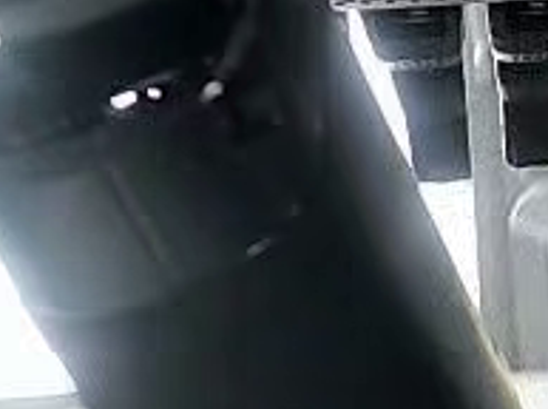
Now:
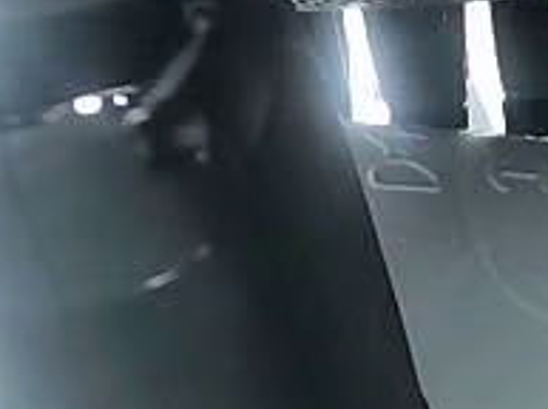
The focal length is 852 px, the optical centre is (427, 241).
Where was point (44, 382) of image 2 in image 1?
moved
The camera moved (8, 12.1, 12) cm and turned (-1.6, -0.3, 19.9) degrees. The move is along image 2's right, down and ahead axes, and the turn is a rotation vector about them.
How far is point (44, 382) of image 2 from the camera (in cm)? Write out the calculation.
Match in image 1: it moved, so can't triangulate
Depth by eye ≈ 6.5 cm
